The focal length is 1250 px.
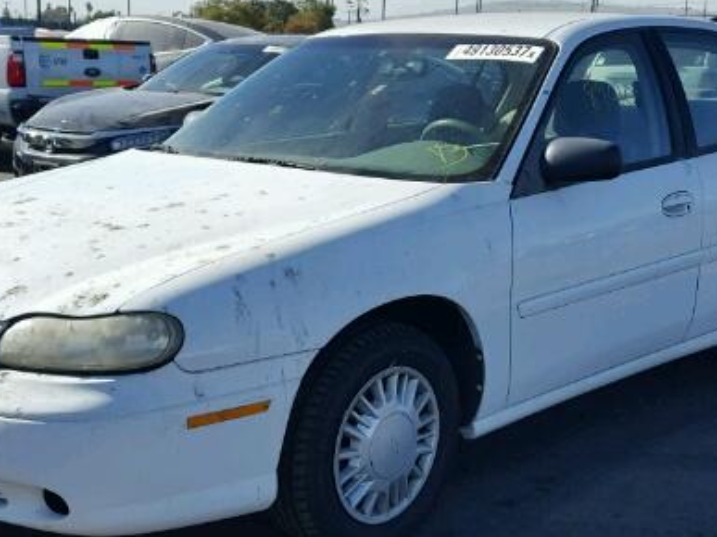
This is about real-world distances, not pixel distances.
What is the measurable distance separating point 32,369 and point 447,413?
1.40 m

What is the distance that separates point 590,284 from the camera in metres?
4.40

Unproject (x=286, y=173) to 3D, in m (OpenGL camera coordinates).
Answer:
(-0.25, 0.33, -4.35)

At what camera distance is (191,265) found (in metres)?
3.41

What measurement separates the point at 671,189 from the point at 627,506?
1255mm

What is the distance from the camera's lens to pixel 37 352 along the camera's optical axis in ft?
10.6

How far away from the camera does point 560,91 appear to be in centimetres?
449

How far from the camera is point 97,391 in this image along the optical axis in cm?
317

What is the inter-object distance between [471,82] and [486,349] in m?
1.06

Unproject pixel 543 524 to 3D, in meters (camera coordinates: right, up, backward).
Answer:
(0.61, -0.85, -4.13)

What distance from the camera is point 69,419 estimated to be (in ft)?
10.3

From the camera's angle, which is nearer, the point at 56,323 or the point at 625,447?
the point at 56,323

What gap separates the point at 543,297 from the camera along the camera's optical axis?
423cm

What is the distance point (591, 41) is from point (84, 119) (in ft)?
20.3

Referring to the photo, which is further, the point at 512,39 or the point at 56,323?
the point at 512,39

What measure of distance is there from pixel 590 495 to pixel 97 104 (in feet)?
23.2

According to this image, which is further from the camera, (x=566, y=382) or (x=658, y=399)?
(x=658, y=399)

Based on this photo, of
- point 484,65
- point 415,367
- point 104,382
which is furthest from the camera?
point 484,65

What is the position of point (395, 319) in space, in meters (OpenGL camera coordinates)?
(0.12, -0.16, -3.89)

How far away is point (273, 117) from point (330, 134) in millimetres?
380

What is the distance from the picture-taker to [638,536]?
4070 mm

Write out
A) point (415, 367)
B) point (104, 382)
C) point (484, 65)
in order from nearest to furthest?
point (104, 382) < point (415, 367) < point (484, 65)

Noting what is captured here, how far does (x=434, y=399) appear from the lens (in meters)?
3.98
